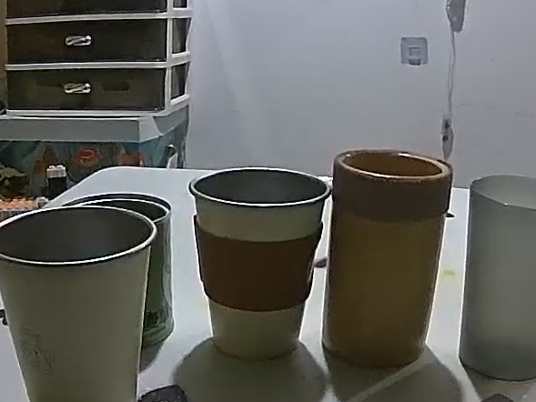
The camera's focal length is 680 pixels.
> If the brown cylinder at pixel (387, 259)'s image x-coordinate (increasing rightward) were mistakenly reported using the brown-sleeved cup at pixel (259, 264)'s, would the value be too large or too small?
Too small
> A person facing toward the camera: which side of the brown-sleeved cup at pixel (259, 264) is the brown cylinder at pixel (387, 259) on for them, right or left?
Left
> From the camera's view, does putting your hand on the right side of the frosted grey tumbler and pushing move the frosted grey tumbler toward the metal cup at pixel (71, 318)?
Yes
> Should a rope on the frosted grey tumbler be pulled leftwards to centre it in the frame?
Yes
